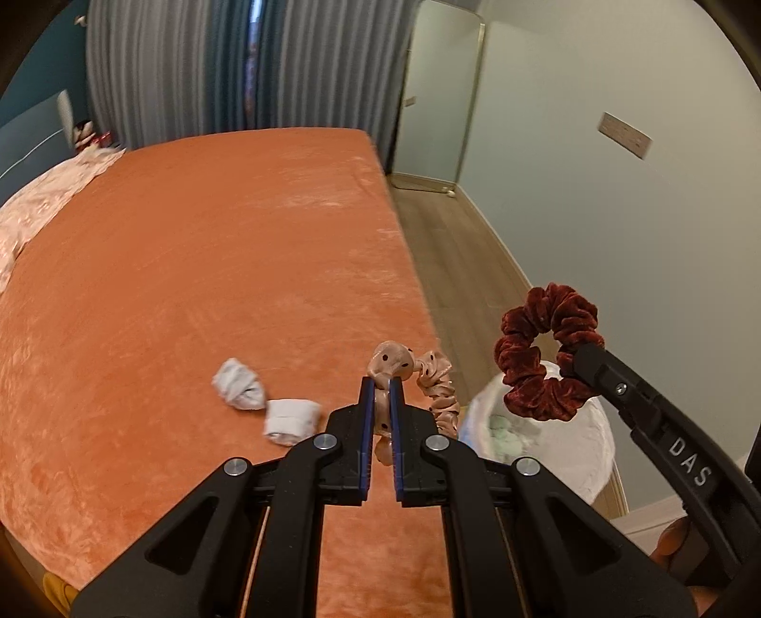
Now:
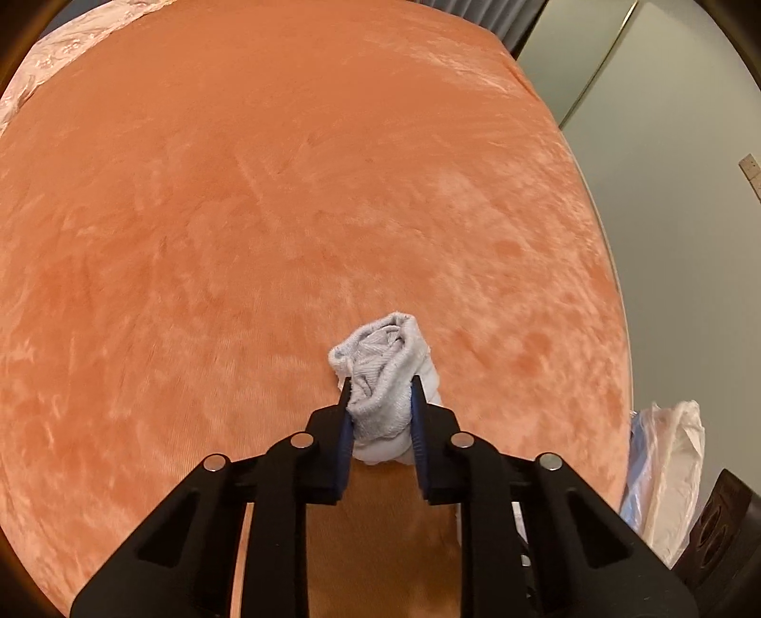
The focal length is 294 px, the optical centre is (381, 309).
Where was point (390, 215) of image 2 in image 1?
[252, 326]
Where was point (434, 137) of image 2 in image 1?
[277, 274]
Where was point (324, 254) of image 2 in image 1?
[226, 349]
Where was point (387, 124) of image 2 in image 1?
[252, 276]
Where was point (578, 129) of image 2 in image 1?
[470, 176]
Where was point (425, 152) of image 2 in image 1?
[271, 287]
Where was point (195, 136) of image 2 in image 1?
[165, 305]
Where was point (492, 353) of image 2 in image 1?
[300, 373]
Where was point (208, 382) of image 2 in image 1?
[189, 402]
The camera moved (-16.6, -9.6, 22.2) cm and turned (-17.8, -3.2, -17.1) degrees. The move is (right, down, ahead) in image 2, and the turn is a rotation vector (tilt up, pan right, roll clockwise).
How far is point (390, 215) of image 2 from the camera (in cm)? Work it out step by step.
Same point in image 1: (252, 326)
Lens distortion: too large to triangulate
Depth ≈ 19.9 cm
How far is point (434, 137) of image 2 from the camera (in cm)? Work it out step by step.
Same point in image 1: (277, 274)
Lens distortion: too large to triangulate
Depth ≈ 25.0 cm
